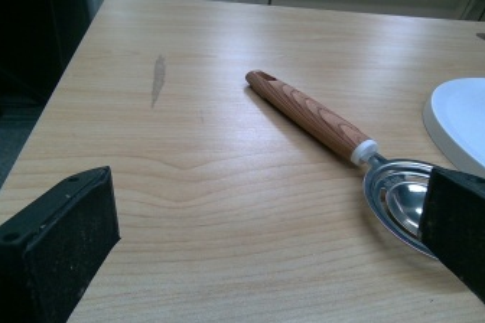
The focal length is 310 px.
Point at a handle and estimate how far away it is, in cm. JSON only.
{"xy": [325, 126], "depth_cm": 19.8}
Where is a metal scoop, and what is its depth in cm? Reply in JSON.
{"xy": [396, 182], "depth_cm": 17.3}
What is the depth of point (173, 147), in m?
0.19
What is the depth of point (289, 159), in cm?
19.6
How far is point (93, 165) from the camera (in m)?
0.17
